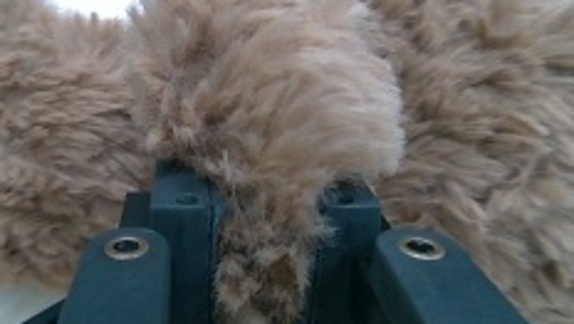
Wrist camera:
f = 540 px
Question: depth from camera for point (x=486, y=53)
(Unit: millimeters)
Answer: About 127 millimeters

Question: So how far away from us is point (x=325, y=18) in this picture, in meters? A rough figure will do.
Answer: About 0.11 meters

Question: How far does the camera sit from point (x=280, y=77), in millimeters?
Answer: About 94 millimeters

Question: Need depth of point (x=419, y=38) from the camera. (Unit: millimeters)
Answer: About 130 millimeters

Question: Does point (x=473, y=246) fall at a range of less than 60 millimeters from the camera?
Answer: No

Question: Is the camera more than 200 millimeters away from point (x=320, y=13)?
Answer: No

